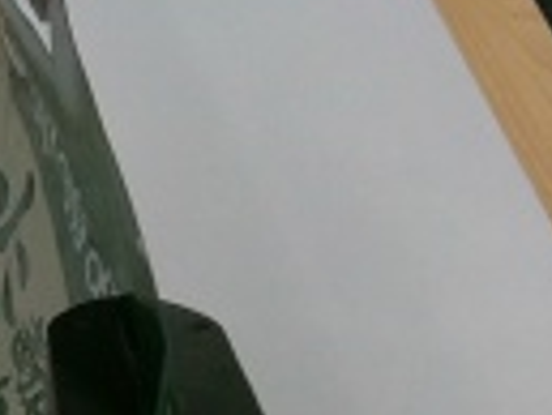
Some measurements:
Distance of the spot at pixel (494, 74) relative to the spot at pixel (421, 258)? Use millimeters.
140 mm
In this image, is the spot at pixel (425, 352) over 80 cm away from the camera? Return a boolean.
false
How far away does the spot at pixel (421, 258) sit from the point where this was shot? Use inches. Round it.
16 in
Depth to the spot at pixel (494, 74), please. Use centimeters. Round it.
51 cm
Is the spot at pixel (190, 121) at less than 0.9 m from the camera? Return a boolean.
true
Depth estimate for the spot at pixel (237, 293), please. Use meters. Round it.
0.37 m
